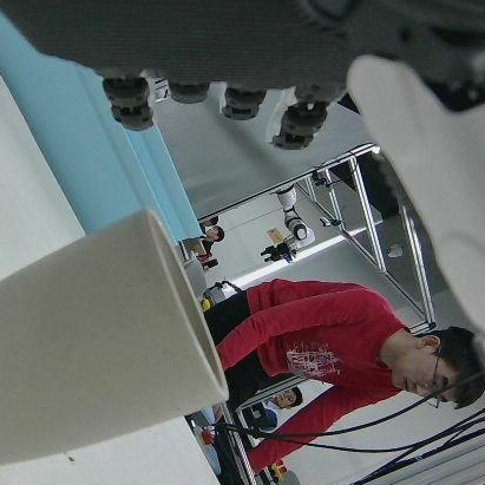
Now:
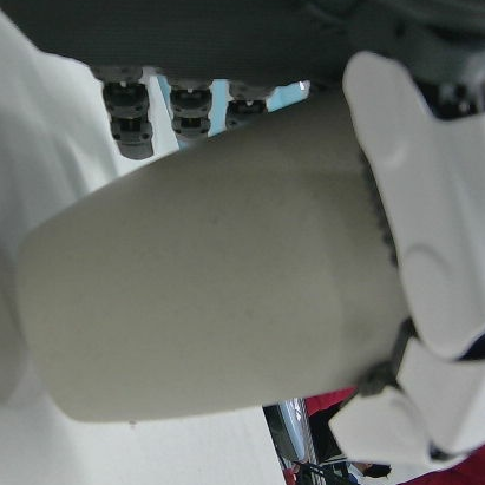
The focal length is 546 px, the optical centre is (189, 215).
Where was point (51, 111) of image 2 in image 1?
out of view
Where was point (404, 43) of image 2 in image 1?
on the gripper
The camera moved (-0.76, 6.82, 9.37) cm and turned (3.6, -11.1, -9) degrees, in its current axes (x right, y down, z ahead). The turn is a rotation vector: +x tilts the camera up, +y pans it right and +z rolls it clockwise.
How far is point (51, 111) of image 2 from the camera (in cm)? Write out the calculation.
Same point in image 1: out of view, so can't triangulate
Depth by eye ≈ 22.2 cm
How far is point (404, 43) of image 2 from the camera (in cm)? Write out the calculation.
Same point in image 1: it moves with the camera, so can't triangulate
Depth by eye ≈ 7.2 cm
